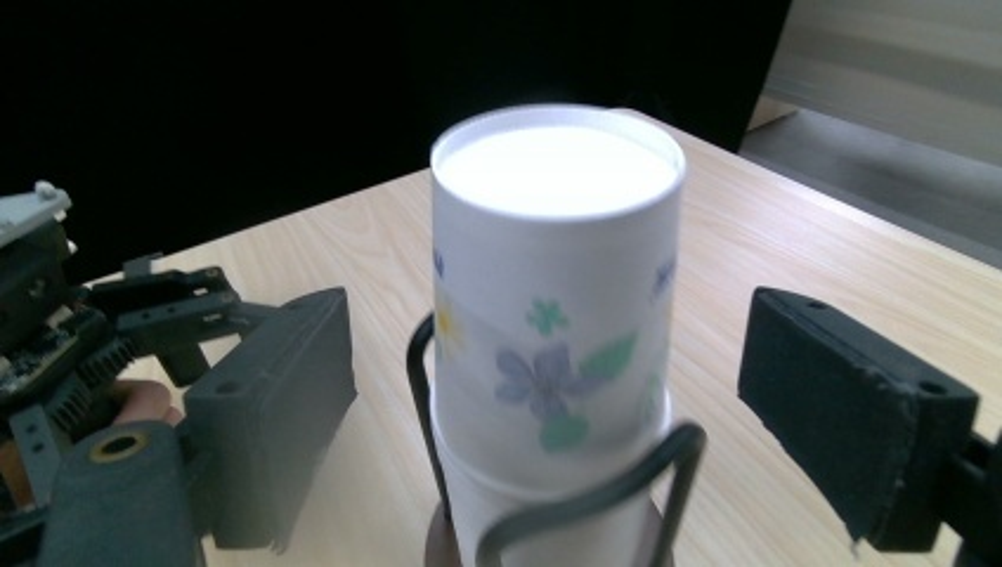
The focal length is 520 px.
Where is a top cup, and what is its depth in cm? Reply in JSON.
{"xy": [558, 176], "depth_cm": 10.4}
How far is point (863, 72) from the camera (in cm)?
129.0
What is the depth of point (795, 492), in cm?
24.3
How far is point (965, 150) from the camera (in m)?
1.19
